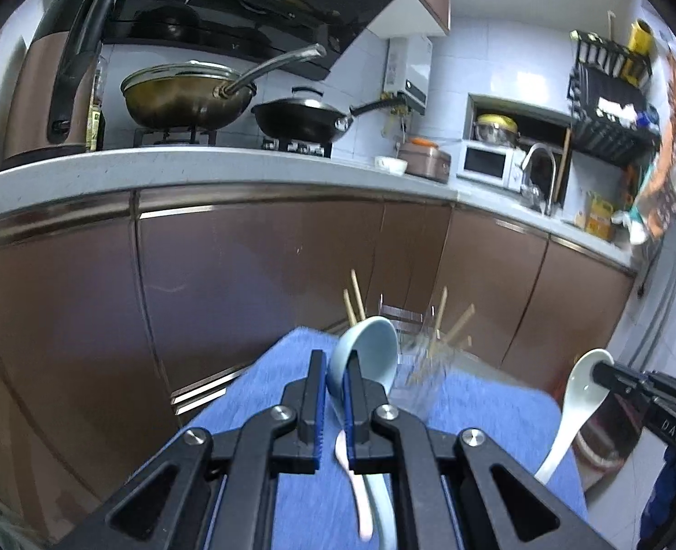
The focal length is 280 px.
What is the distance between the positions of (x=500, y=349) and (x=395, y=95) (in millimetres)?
1446

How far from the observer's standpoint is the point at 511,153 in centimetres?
130.2

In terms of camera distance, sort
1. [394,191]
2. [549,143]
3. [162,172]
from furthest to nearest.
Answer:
[549,143] → [394,191] → [162,172]

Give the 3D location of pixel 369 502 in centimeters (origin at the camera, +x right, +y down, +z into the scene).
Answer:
(3.9, 26.6, 24.7)

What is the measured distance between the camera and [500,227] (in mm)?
1035

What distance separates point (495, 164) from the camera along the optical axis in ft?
4.593

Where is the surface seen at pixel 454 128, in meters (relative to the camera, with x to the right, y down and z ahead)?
(0.758, -0.957, 1.531)

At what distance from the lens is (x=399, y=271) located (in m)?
0.915

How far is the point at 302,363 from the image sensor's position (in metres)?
0.484

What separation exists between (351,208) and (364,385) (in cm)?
54.1

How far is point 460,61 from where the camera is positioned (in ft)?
4.450

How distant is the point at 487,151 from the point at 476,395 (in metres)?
1.529

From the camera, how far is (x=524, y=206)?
1.356 meters

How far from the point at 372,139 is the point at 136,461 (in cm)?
170.1

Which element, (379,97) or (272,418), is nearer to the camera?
(272,418)

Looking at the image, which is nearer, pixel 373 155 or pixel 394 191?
pixel 394 191

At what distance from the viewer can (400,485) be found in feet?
0.165
